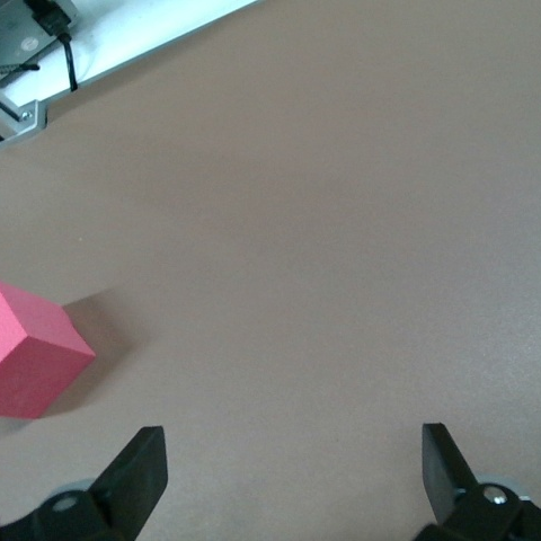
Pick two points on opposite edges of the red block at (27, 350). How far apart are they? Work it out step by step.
Real size: about 8.4 cm
Opposite edges: (27, 292), (27, 417)
Size in pixels = 417 - 292 = 125 px
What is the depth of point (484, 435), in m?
0.227
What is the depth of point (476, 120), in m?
0.303
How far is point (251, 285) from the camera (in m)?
0.299
